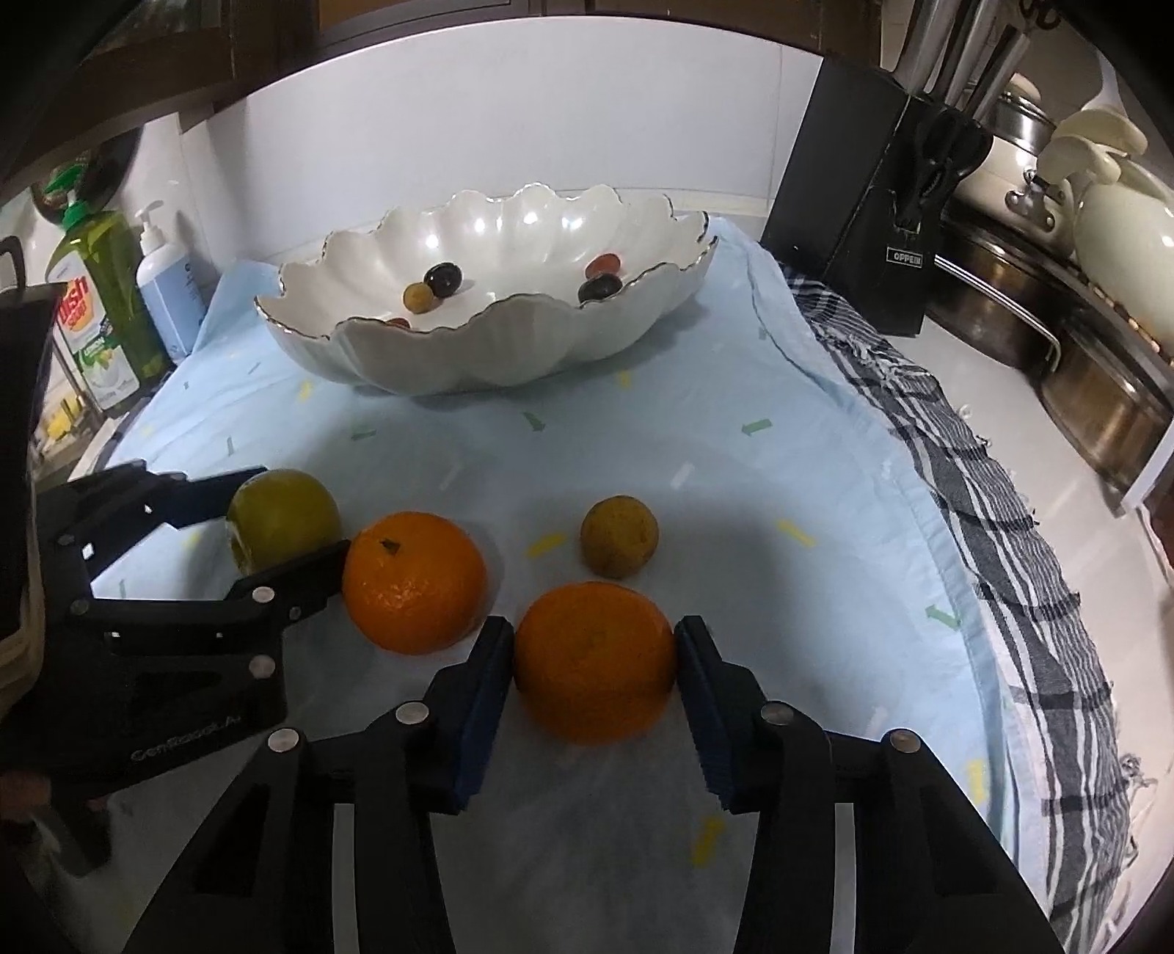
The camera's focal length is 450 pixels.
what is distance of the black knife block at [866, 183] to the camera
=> 20.7 cm.
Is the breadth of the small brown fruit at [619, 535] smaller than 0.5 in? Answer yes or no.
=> No.
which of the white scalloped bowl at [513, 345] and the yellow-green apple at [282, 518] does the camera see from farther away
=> The white scalloped bowl, by depth.
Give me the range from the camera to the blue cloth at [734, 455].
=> Roughly 18.1 cm.
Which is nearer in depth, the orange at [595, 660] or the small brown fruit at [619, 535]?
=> The orange is nearer.
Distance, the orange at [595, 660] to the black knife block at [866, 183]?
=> Close to 33.3 cm.
